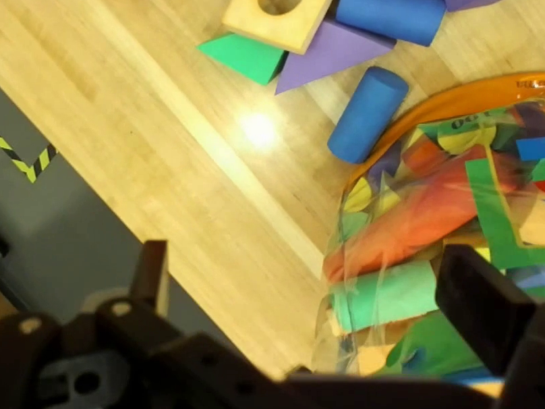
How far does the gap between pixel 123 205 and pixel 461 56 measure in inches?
16.14

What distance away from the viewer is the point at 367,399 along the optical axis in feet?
0.302

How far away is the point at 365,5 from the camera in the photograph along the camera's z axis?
0.386 metres

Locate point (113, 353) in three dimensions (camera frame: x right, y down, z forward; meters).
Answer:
(-0.035, 0.033, 0.105)

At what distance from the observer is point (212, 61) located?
48.5cm

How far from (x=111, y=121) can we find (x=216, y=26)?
177mm

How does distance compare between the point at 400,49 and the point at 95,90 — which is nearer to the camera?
the point at 400,49

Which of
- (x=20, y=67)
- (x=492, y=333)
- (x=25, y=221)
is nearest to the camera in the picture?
(x=492, y=333)

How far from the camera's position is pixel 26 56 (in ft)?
1.812

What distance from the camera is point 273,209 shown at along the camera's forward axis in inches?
21.49

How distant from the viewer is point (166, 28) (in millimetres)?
483

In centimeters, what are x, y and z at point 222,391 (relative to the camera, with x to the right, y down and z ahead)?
(-0.8, 3.1, 8.2)

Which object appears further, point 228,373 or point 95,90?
point 95,90

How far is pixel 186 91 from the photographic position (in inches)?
20.07

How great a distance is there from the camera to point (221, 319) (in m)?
0.657

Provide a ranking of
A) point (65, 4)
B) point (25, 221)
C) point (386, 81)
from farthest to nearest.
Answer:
point (25, 221) → point (65, 4) → point (386, 81)

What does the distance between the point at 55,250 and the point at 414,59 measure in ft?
6.793

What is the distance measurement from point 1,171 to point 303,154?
1936mm

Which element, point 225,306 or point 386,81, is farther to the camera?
point 225,306

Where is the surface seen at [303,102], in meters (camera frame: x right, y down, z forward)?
(0.029, -0.097, 0.478)

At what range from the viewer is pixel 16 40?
54.5cm

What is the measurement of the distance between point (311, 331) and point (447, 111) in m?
0.311

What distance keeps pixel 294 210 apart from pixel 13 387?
1.511 feet
